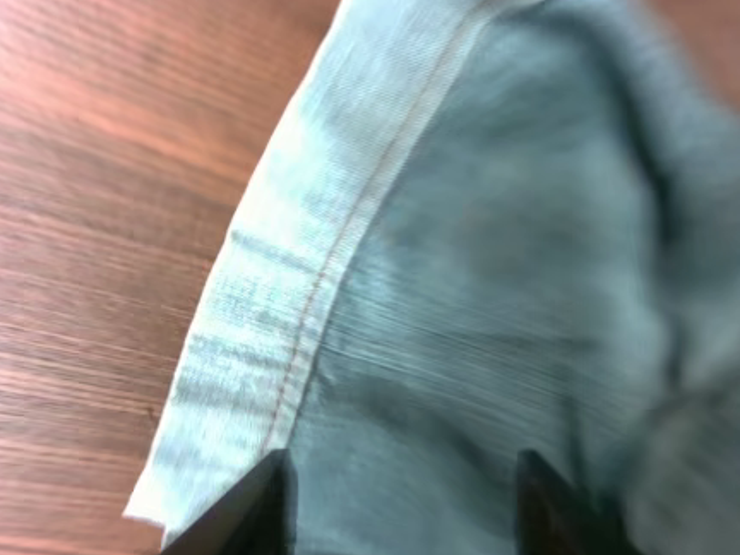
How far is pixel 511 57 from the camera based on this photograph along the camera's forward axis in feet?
0.526

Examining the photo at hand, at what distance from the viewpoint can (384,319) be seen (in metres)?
0.174

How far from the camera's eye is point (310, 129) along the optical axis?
0.510 ft

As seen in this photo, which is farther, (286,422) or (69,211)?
(286,422)

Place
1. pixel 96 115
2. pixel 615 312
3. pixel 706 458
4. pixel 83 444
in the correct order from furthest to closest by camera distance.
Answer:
pixel 706 458 > pixel 615 312 > pixel 83 444 > pixel 96 115

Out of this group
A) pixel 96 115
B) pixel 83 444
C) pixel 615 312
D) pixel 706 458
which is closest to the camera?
pixel 96 115

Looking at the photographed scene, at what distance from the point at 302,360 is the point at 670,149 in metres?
0.140

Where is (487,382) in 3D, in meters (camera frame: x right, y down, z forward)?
(0.041, 0.036, 0.189)

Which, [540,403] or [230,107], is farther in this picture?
[540,403]

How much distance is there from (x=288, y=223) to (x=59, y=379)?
0.078 m

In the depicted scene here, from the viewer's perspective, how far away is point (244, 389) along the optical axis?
0.565ft

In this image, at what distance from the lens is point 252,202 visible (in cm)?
15.8

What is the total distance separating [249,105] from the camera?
0.495 ft

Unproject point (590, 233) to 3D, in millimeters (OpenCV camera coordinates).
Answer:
(74, -15, 181)

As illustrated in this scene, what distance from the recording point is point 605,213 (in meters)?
0.181

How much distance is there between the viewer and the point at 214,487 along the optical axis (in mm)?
180

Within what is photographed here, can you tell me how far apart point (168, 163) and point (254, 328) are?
0.169ft

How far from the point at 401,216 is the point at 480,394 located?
0.227ft

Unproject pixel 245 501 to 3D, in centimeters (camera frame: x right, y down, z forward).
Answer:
(-1.6, 2.9, 7.4)

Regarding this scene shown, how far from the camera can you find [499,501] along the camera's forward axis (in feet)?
0.669

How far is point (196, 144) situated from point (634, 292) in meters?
0.151

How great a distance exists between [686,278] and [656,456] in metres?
0.075

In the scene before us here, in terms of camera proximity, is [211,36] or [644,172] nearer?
[211,36]
